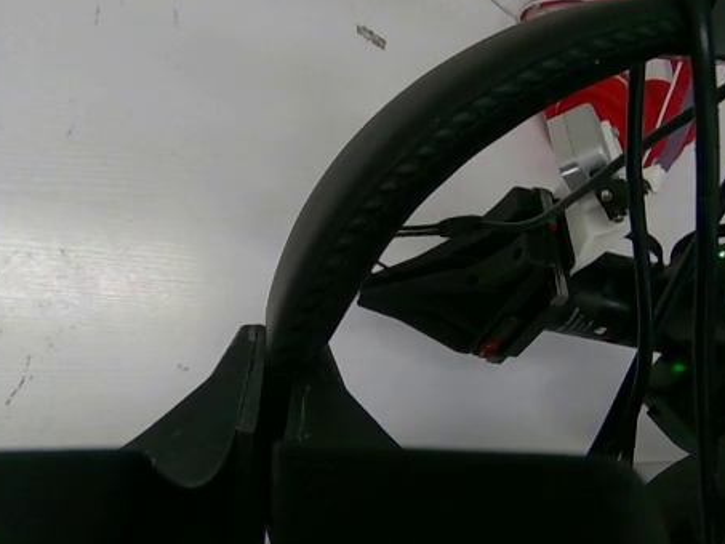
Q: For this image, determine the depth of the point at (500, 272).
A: Roughly 36.1 cm
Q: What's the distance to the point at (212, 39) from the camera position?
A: Roughly 53.1 cm
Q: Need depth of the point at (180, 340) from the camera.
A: Roughly 50.0 cm
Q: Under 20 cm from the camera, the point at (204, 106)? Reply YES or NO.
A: NO
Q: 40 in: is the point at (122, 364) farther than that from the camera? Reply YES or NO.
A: NO
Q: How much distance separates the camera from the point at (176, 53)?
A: Roughly 52.1 cm
